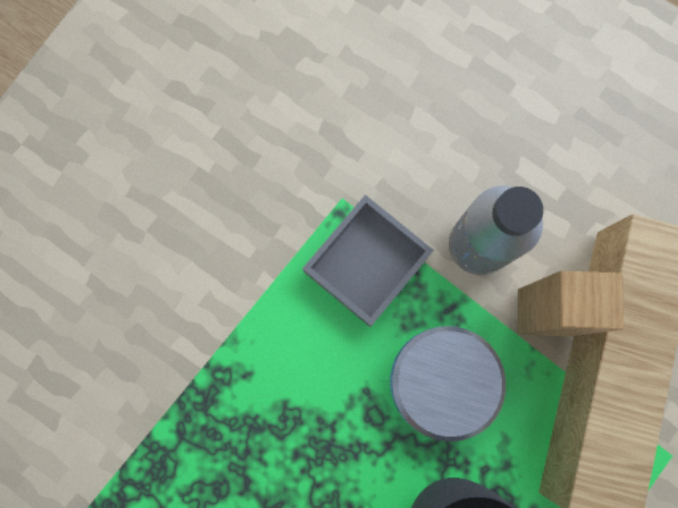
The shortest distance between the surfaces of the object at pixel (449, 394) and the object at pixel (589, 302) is 28mm.
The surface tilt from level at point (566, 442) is 90°.
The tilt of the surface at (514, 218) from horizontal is 0°.
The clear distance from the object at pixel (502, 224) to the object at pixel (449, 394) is 48mm.
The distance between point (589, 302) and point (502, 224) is 76mm.
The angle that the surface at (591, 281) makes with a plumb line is 90°.
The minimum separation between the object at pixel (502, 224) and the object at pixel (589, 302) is 21mm.
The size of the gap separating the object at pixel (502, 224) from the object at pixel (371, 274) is 17mm.
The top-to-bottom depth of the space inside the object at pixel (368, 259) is 20mm.
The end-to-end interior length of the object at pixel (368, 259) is 68mm.
